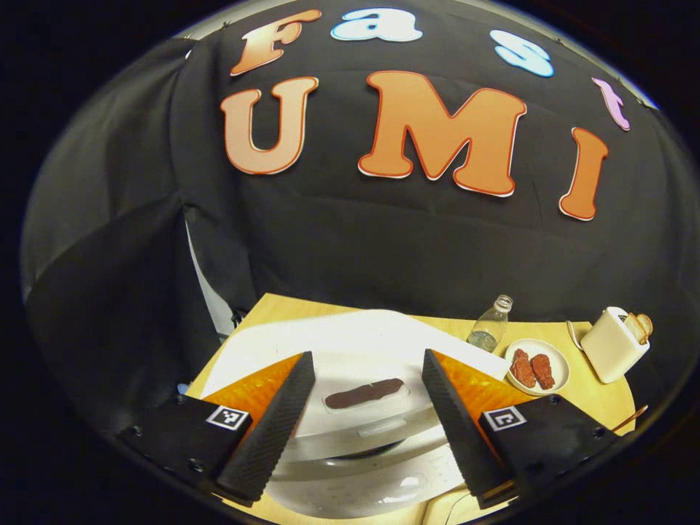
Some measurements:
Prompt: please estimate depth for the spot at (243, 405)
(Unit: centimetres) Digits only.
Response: 8.2

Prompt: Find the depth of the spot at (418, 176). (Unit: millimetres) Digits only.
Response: 464

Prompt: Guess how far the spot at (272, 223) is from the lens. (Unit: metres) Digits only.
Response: 0.640

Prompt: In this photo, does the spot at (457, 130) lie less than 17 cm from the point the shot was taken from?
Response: No

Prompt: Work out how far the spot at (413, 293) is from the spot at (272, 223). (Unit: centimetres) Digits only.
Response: 45.8

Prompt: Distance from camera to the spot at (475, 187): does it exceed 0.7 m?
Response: No

